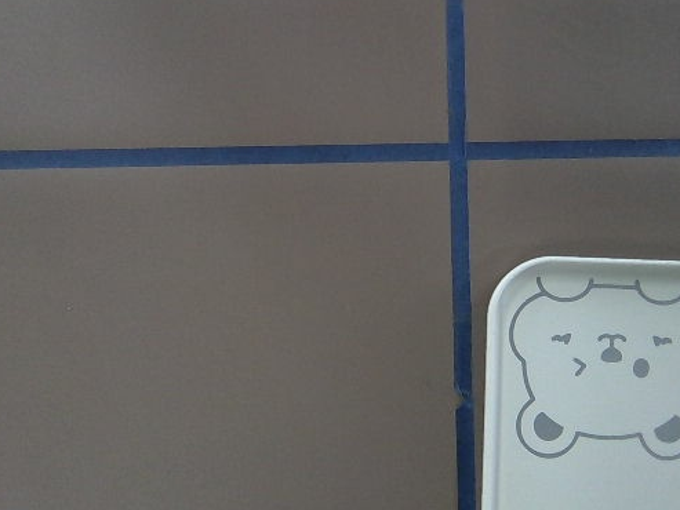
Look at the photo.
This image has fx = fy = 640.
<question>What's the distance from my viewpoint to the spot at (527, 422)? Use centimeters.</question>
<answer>I'd estimate 35.0 cm.</answer>
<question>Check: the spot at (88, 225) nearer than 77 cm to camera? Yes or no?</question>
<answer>Yes</answer>
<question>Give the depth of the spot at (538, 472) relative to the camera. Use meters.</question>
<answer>That's 0.350 m.</answer>
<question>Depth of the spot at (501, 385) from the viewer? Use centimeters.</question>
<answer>The spot at (501, 385) sits about 35.0 cm away.</answer>
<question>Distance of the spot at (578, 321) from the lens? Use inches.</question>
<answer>13.9 in.</answer>
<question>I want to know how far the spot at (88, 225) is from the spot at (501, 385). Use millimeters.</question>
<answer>About 241 mm.</answer>
